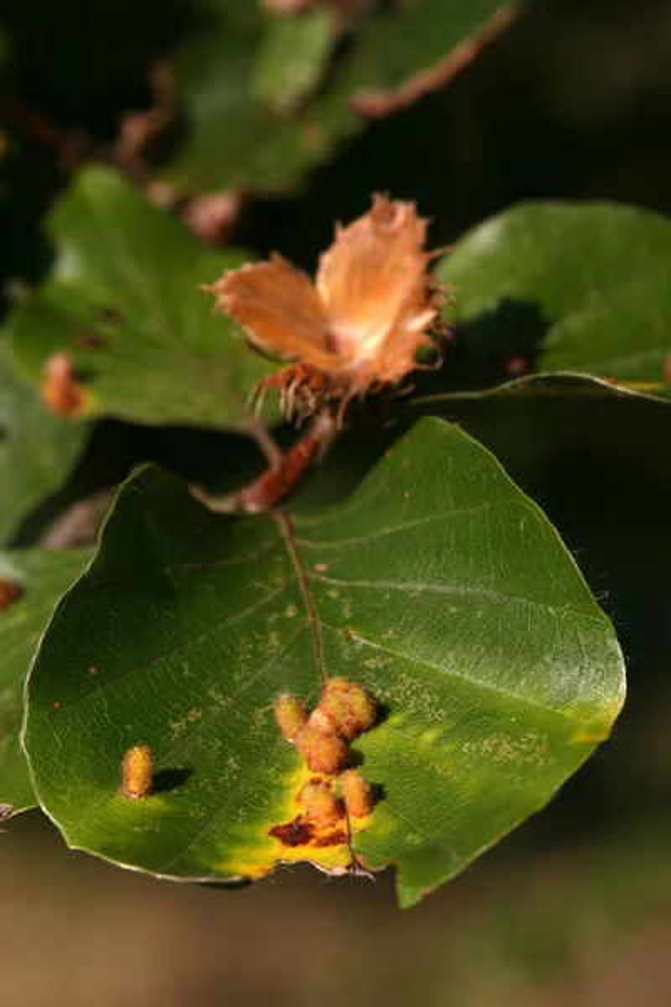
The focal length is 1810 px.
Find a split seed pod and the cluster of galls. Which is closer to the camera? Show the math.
Split seed pod: at (341, 311), depth: about 18.5 cm
Cluster of galls: at (331, 747), depth: about 15.4 cm
Depths: 15.4 < 18.5
Answer: cluster of galls
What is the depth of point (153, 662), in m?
0.16
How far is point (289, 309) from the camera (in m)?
0.18
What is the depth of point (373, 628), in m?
0.17
